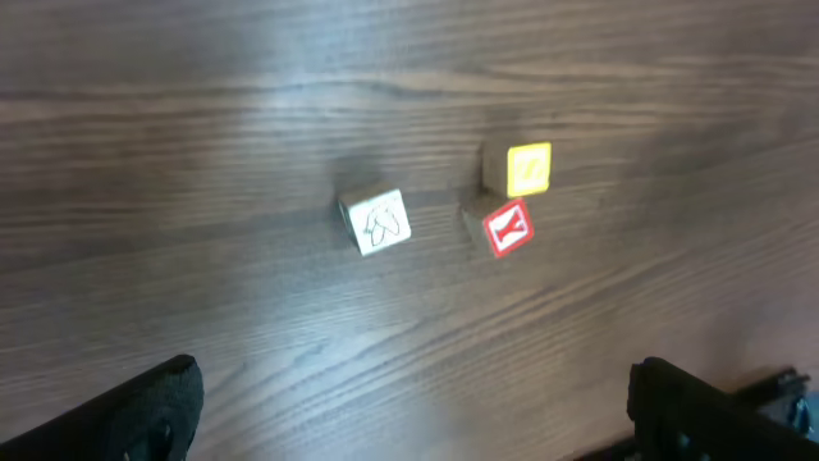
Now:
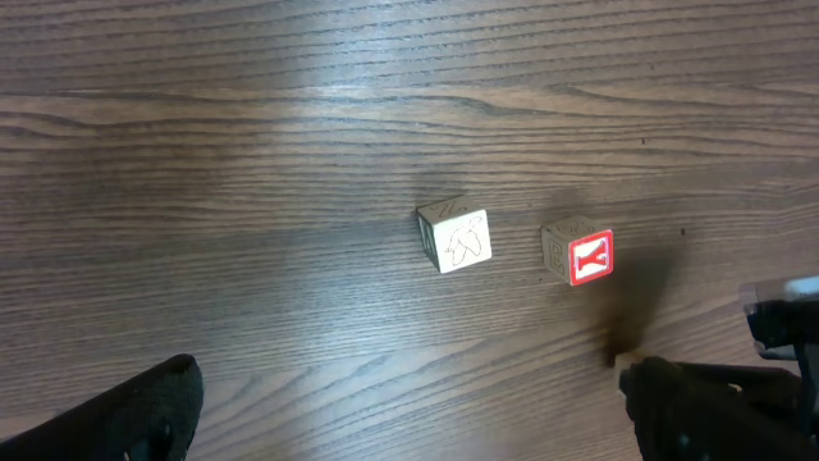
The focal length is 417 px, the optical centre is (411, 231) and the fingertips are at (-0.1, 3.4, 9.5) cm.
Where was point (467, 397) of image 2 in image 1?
[410, 379]
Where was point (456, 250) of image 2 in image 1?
[374, 231]
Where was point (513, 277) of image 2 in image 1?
[441, 255]
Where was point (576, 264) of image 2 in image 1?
[495, 236]
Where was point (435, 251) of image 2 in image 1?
[354, 234]
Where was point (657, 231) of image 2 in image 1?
[576, 201]
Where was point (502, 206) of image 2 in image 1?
[421, 187]
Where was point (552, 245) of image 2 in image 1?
[475, 221]
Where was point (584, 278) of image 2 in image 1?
[506, 249]
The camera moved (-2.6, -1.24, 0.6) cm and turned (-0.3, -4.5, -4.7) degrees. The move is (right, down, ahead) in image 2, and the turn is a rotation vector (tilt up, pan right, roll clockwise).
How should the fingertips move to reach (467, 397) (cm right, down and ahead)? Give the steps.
Same point in image 1: (410, 379)
Lens distortion: small
With the camera's turn undone = (410, 379) rotated by (0.3, 4.5, 4.7) degrees = (431, 378)
Parallax in x = 431 - 467 = -36 px
Pixels from centre = 431 - 411 = 20 px
Depth = (focal length · move right - pixels from centre · move ahead) / parallax = (417 · (-2.6) - 20 · 0.6) / (-36) = (-1084.2 - 12) / (-36) = -1096.2 / (-36) = 30.5 cm
Right of the camera = (x - centre x) · depth / focal length = (467 - 411) · 30.5 / 417 = 4.1 cm
Down from the camera = (y - centre y) · depth / focal length = (397 - 231) · 30.5 / 417 = 12.1 cm
Offset = (right, down, depth) - fingertips = (4.1, 12.1, 30.5) - (-0.1, 3.4, 9.5) = (4.2, 8.7, 21.0) cm
Is that point where the fingertips would close? no
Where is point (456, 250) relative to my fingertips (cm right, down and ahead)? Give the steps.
Same point in image 1: (374, 231)
Lens distortion: small
With the camera's turn undone = (374, 231) rotated by (0.3, 4.5, 4.7) degrees = (407, 227)
Parallax in x = 407 - 456 = -49 px
Pixels from centre = 407 - 411 = -4 px
Depth = (focal length · move right - pixels from centre · move ahead) / parallax = (417 · (-2.6) - (-4) · 0.6) / (-49) = (-1084.2 - (-2.4)) / (-49) = -1081.8 / (-49) = 22.1 cm
Right of the camera = (x - centre x) · depth / focal length = (456 - 411) · 22.1 / 417 = 2.4 cm
Down from the camera = (y - centre y) · depth / focal length = (250 - 231) · 22.1 / 417 = 1.0 cm
Offset = (right, down, depth) - fingertips = (2.4, 1.0, 22.1) - (-0.1, 3.4, 9.5) = (2.5, -2.4, 12.6) cm
Is that point where the fingertips would close? no
